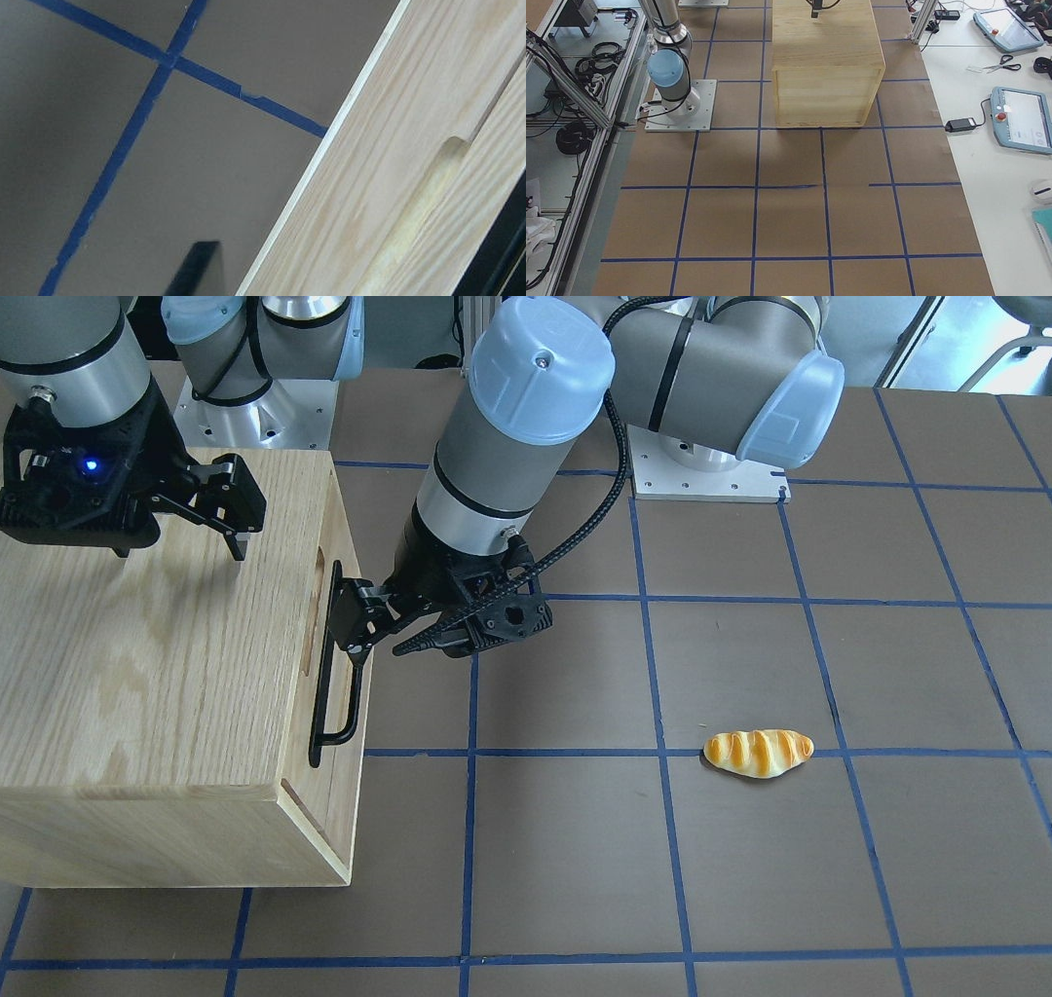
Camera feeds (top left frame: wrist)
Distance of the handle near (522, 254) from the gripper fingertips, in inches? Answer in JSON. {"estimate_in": 2.1}
